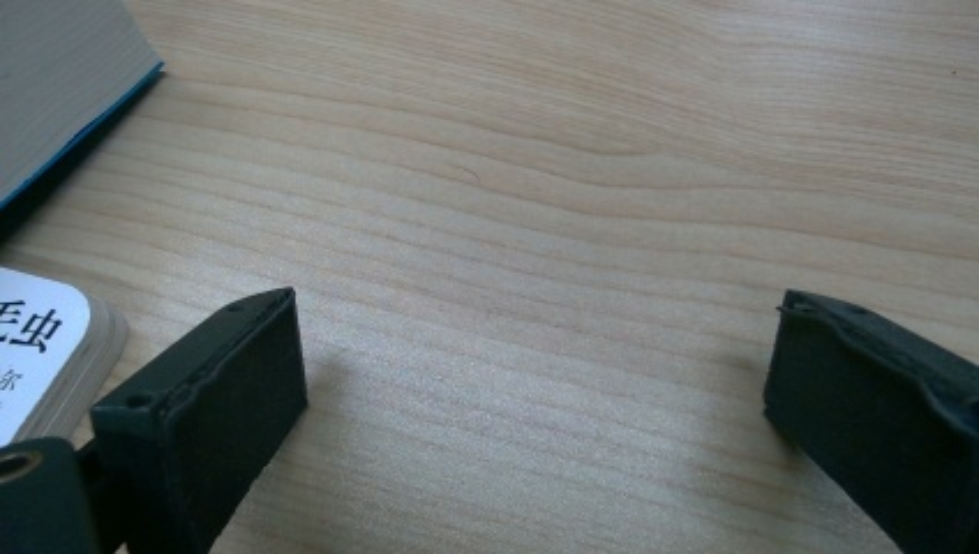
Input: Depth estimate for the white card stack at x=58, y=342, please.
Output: About 91 millimeters.
